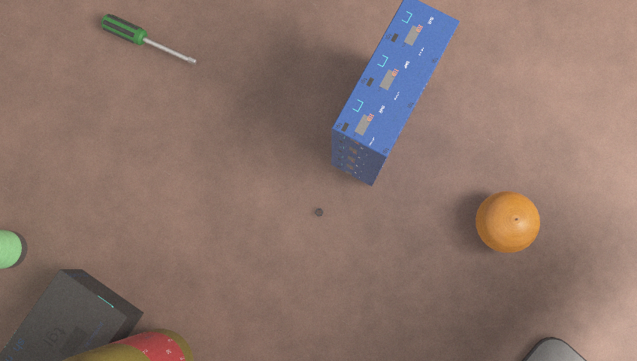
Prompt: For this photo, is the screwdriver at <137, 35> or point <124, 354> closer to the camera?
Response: Point <124, 354>.

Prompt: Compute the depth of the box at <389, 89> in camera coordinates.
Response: Around 0.588 meters.

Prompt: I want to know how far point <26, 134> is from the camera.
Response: Around 0.805 meters.

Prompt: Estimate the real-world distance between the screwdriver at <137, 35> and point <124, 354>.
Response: Around 0.423 meters.

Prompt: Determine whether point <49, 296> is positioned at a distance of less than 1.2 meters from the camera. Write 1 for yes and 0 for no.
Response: 1

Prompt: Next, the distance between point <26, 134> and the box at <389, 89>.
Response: Around 0.505 meters.

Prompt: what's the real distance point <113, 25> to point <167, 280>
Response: Around 0.340 meters.

